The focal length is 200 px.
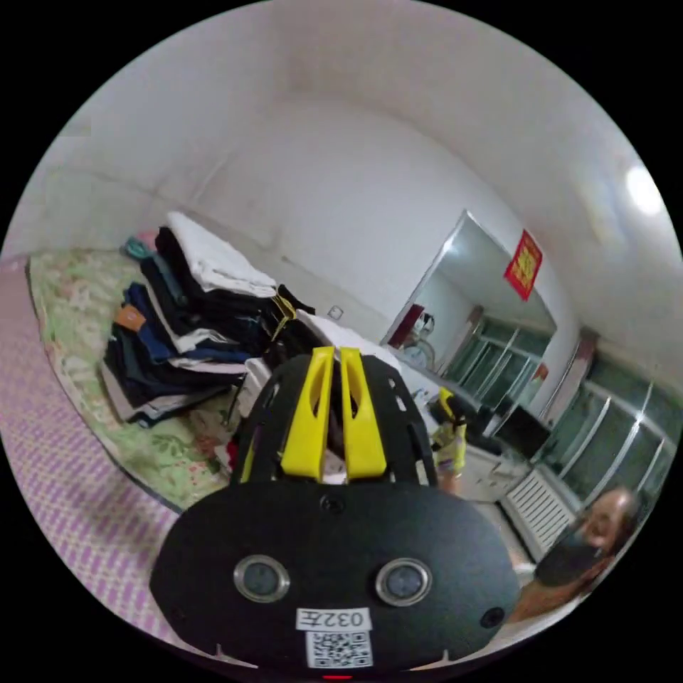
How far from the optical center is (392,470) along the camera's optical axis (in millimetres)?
60

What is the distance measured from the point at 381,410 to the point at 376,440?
1.5 cm

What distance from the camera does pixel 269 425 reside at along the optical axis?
0.074 meters

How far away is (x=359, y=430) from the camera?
0.242ft

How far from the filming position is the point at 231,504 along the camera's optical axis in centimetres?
4.2

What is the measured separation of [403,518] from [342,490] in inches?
0.76

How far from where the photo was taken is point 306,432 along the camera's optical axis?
0.073 m

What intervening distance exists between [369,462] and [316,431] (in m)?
0.023

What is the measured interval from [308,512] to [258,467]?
0.026 metres

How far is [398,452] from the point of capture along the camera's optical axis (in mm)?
66

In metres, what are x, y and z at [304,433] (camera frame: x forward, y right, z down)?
(0.072, -0.016, 0.033)

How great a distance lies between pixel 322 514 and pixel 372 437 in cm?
3.5

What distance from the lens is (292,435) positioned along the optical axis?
2.81 inches

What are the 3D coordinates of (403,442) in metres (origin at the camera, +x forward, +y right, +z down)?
(0.069, 0.022, 0.035)

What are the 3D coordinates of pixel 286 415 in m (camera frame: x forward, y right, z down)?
(0.079, -0.025, 0.028)

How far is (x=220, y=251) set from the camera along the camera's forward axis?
458 mm

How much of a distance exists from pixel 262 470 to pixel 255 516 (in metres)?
0.019

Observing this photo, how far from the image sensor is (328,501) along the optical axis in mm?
48
